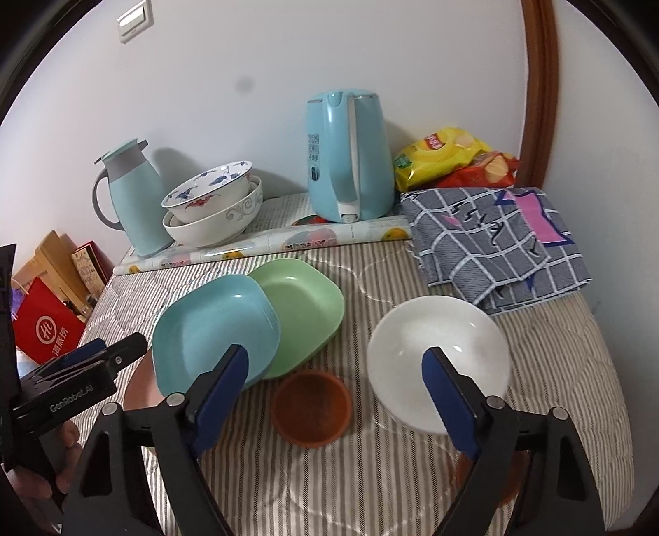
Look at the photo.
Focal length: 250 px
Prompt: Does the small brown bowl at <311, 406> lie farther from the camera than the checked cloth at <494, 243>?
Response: No

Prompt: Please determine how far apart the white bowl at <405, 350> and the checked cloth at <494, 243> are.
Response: Approx. 192 millimetres

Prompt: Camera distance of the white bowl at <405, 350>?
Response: Approx. 223 millimetres

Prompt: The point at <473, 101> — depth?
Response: Approx. 360 millimetres

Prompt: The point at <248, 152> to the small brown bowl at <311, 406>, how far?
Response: Approx. 464 millimetres

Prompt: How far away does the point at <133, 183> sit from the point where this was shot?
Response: Approx. 339 millimetres

